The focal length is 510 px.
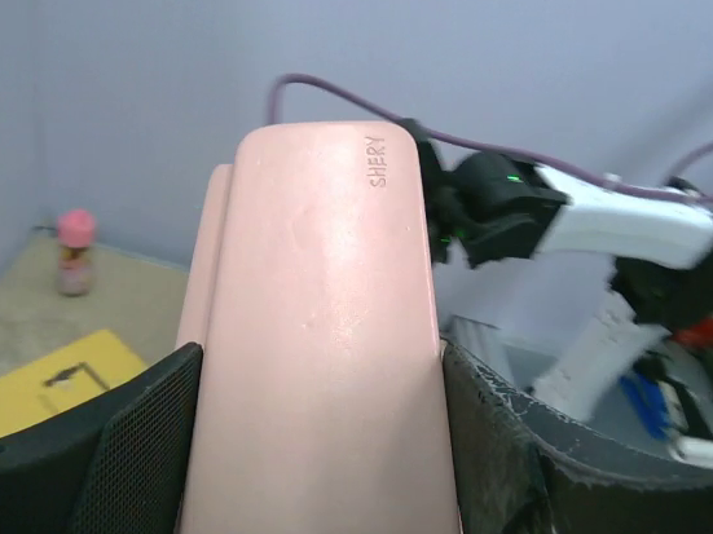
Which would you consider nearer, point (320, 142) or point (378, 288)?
point (378, 288)

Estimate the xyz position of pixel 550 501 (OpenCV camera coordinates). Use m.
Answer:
(0.029, 0.034, 0.073)

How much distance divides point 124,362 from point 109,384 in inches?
1.46

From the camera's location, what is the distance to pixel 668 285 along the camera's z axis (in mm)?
482

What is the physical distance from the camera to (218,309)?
0.15m

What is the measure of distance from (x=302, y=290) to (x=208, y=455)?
0.05m

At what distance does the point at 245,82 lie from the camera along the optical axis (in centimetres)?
69.0

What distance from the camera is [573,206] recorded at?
0.38 meters

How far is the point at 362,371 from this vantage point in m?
0.14

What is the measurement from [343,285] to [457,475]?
61mm

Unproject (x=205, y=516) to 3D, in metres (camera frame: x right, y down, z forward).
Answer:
(-0.036, 0.060, 0.119)

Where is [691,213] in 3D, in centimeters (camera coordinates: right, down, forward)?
(29.3, -4.6, 43.8)

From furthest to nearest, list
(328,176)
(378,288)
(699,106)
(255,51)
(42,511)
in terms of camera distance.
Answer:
(699,106) → (255,51) → (328,176) → (378,288) → (42,511)

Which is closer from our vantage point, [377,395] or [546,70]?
[377,395]

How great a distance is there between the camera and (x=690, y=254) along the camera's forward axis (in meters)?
0.45

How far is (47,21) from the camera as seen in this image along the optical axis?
0.64m

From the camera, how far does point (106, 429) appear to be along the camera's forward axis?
85mm

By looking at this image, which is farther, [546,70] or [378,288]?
[546,70]

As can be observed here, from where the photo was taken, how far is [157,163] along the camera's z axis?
0.76 m

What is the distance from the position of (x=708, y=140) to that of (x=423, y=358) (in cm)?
81.8

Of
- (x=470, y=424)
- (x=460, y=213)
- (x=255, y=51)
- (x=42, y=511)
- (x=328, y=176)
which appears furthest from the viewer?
(x=255, y=51)

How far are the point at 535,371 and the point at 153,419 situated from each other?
923mm

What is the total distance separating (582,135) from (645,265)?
0.32 m
